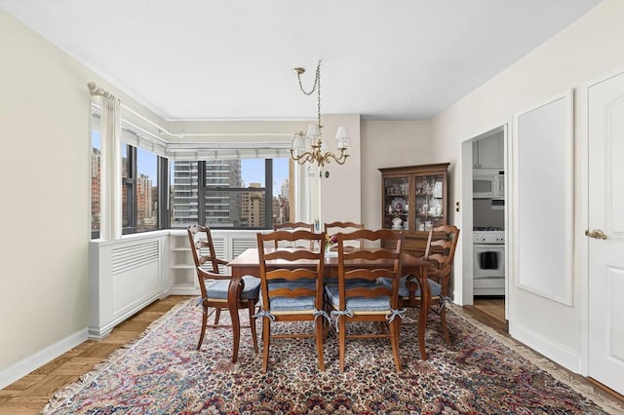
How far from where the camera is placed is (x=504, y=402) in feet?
6.24

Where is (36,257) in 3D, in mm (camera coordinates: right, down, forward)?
(-2106, 384, 2391)

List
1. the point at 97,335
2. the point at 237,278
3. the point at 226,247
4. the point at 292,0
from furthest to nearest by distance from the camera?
the point at 226,247, the point at 97,335, the point at 237,278, the point at 292,0

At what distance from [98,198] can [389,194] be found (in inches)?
142

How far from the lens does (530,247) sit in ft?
9.02

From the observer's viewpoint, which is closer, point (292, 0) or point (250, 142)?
point (292, 0)

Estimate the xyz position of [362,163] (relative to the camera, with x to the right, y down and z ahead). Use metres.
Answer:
(0.76, -0.67, 4.72)

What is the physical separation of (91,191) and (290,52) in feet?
7.46

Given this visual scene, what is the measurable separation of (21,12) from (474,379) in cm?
403

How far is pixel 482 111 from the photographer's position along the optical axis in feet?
11.4

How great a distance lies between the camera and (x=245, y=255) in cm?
282

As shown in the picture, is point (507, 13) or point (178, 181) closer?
point (507, 13)

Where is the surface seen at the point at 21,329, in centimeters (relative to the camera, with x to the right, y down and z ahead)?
(-209, 88, 226)

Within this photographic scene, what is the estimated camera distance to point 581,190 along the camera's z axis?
7.36ft

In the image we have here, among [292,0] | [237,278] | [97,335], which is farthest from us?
[97,335]

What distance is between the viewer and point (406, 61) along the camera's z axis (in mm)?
2871

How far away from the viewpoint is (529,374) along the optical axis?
2.22 m

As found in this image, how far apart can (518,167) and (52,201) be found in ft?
13.2

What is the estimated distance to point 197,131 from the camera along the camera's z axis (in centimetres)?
466

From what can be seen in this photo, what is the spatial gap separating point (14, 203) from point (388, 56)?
312 centimetres

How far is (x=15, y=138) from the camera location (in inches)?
87.6

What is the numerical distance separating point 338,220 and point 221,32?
2.78 m

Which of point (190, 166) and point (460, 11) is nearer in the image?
point (460, 11)
